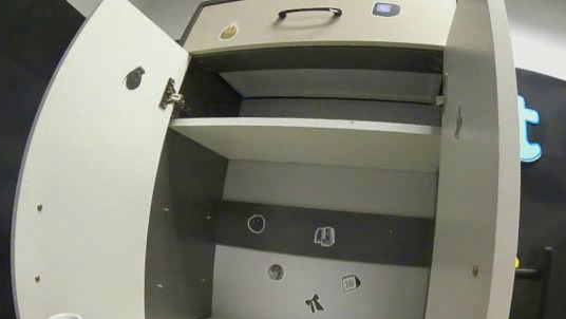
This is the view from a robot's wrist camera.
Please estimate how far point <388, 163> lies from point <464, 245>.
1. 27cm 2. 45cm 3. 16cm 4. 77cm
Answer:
2. 45cm
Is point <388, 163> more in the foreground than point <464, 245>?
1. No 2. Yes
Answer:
1. No
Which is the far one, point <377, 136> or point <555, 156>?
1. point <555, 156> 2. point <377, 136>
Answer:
1. point <555, 156>
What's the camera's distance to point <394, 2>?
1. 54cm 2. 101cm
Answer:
1. 54cm
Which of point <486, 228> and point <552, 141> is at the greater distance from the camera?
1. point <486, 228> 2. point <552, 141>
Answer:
2. point <552, 141>
